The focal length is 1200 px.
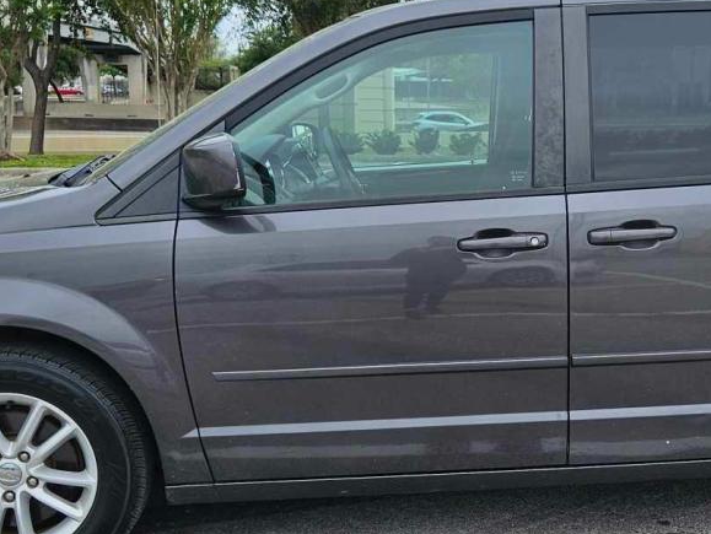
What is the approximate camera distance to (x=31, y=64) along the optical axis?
26.6 m

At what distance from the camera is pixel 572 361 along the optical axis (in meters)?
3.68

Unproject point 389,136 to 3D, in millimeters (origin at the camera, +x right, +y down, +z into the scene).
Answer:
(114, -410, 3806)

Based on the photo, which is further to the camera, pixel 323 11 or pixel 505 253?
pixel 323 11

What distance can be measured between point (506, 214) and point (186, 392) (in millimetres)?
1119

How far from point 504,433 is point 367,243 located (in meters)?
0.74

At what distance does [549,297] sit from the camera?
3.64 m

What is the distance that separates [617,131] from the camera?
3705 millimetres

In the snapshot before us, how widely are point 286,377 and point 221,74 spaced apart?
78.6m

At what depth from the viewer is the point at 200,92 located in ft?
210

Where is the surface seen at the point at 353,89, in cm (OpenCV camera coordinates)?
(0, -56, 385)

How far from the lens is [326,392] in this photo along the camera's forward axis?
373 centimetres

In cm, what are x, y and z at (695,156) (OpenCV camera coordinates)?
(107, -35, 369)

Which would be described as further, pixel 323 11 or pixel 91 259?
pixel 323 11

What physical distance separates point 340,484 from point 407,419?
0.30 metres

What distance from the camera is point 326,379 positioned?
147 inches

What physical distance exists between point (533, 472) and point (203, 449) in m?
1.04

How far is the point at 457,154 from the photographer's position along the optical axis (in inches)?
149

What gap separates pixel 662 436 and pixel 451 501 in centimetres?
101

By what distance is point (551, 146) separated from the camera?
12.2ft

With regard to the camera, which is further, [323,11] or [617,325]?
[323,11]
